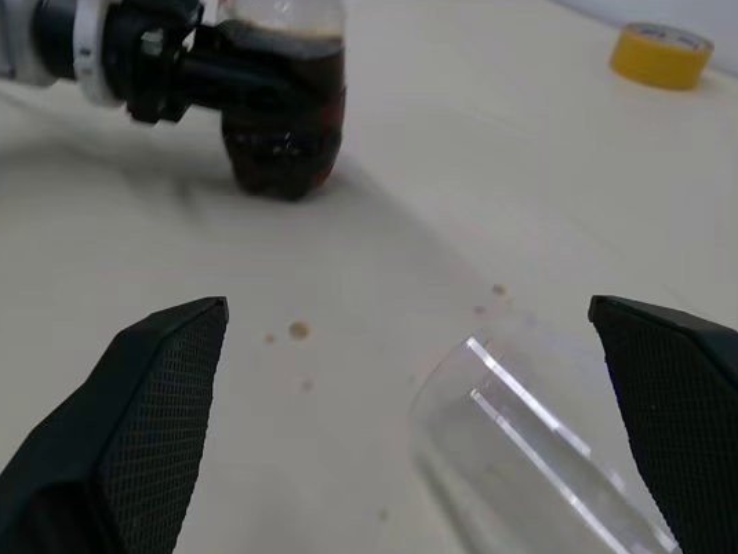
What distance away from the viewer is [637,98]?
1.669 feet

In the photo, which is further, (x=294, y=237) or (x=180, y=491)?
(x=294, y=237)

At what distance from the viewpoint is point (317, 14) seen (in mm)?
260

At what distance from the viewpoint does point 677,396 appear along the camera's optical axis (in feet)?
0.258

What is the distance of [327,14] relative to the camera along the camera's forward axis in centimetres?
26.3

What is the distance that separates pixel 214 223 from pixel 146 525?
23.0 centimetres

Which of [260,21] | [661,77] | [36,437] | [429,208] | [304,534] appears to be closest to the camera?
[36,437]

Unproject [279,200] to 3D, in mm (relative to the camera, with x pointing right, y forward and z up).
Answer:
(-50, 305, 43)

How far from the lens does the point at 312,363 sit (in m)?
0.226

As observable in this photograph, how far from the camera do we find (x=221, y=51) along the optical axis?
0.869 feet

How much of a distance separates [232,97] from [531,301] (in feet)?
0.585

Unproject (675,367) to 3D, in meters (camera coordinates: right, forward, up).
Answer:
(0.044, 0.080, -0.013)

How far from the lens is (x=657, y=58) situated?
20.49 inches

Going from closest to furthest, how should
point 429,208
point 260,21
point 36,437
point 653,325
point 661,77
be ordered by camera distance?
point 36,437 < point 653,325 < point 260,21 < point 429,208 < point 661,77

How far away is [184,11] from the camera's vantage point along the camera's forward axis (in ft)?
0.845

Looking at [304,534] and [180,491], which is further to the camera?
[304,534]

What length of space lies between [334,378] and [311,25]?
16.7 cm

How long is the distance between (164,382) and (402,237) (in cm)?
22.9

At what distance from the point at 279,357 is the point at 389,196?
0.137 meters

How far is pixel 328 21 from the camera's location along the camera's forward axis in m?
0.263

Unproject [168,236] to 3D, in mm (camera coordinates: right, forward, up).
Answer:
(-100, 270, 20)

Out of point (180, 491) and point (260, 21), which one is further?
point (260, 21)

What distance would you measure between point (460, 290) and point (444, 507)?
4.34 inches
